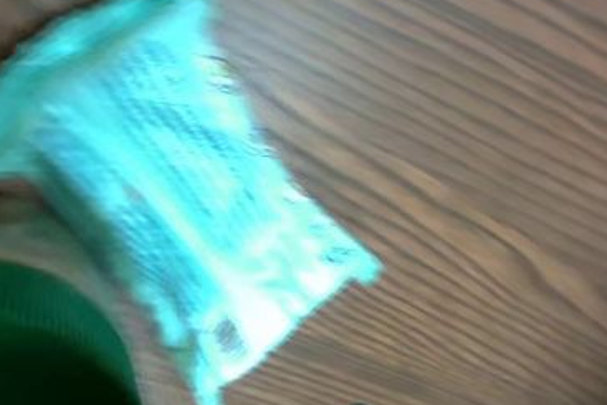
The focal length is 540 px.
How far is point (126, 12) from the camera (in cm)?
15.1
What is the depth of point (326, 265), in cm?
19.6
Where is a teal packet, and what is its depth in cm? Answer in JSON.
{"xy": [108, 116], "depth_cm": 15.5}
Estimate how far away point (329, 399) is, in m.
0.218
